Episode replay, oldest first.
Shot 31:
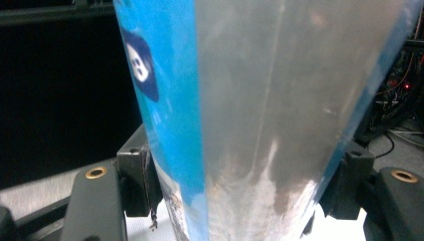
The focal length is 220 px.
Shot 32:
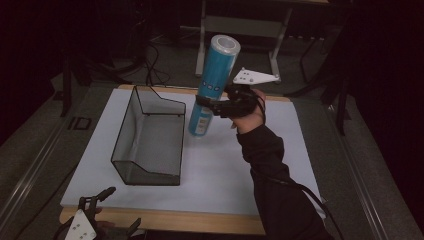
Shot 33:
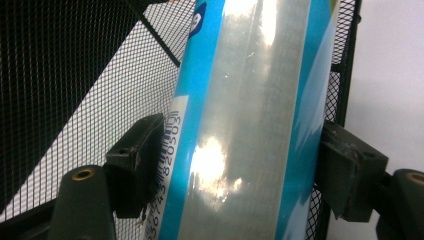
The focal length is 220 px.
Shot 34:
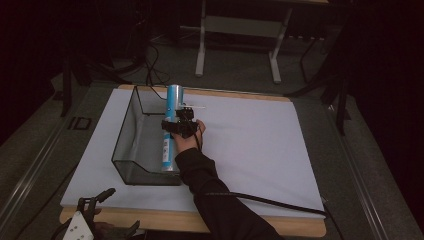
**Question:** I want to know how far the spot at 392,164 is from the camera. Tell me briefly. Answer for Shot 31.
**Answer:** Maybe 133cm.

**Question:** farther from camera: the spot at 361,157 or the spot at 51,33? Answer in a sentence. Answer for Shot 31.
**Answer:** That's the spot at 51,33.

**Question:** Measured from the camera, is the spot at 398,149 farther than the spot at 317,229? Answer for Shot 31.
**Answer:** Yes

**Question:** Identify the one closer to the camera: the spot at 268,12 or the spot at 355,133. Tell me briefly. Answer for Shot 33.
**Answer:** Should be the spot at 268,12.

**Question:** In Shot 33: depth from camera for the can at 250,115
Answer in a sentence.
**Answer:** The camera is 7cm from the can at 250,115.

